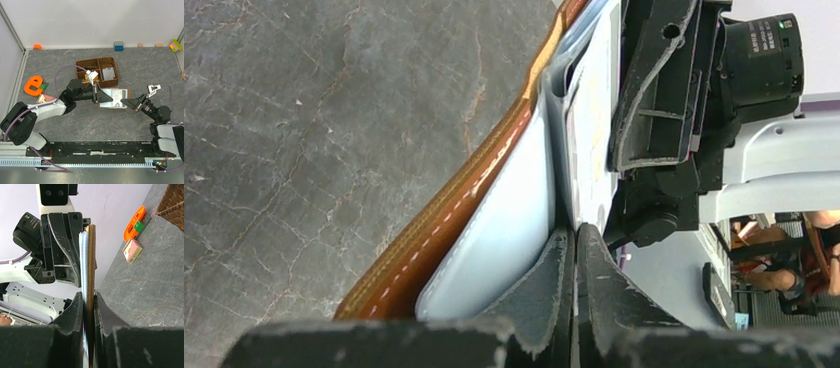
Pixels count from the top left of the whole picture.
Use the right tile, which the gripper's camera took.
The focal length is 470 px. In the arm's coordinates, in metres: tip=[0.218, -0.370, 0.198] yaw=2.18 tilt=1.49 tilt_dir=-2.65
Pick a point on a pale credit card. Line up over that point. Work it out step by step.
Pale credit card: pixel (593, 118)
Going straight down, the gripper lands at: (278, 319)
Gap right in the image ≈ -0.006 m (as if seen from straight overhead; perspective puts the point's pixel right of the landing spot)
Gap up in the image ≈ 0.037 m
Image right, in the arm's axes = (cos(yaw), sin(yaw)) = (cos(2.18), sin(2.18)) = (-0.572, 0.820)
Image up, in the arm's axes = (-sin(yaw), cos(yaw)) = (-0.820, -0.572)
Move = gap right × image right + gap up × image up = -0.006 × (-0.572, 0.820) + 0.037 × (-0.820, -0.572) = (-0.027, -0.026) m
Goal = tip + move = (0.218, -0.370) + (-0.027, -0.026) = (0.191, -0.396) m
Length of the move = √((-0.027)² + (-0.026)²) = 0.037 m
Lined up already (within 0.02 m)? 0.037 ≥ 0.02, so no
